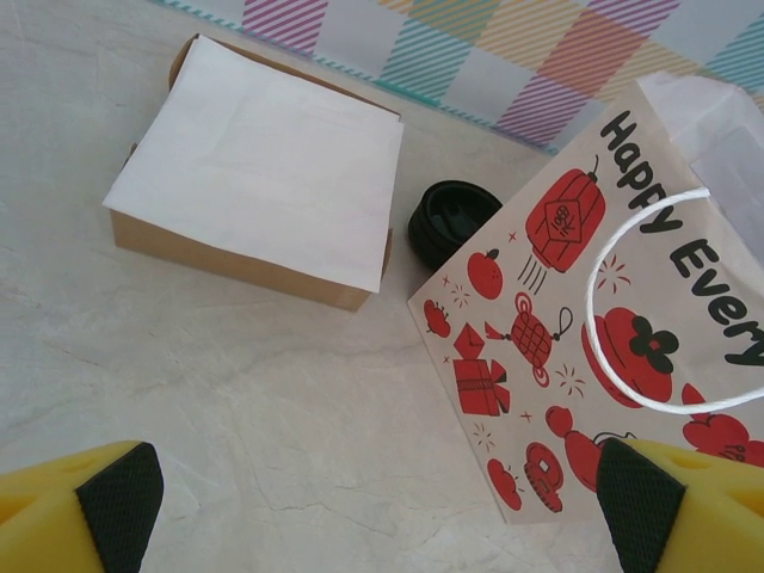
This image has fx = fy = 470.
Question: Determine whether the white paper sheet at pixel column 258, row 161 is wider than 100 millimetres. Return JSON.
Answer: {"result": true}

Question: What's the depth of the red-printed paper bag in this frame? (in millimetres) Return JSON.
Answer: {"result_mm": 342}

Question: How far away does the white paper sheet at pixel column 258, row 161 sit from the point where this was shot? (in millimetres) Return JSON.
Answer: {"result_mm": 379}

